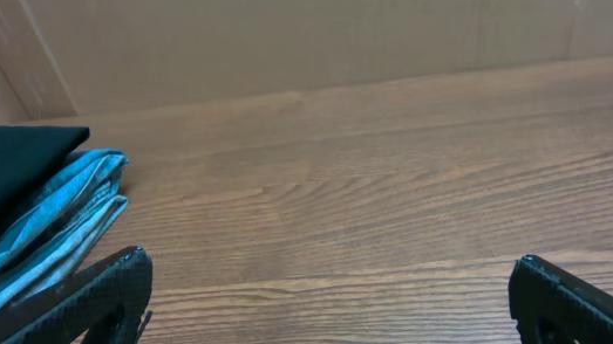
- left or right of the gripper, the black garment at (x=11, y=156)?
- left
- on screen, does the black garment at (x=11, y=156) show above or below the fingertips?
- above
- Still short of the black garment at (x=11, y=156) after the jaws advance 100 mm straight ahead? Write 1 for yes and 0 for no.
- 1
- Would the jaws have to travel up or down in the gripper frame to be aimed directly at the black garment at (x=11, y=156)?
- down
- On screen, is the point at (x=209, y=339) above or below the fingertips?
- below
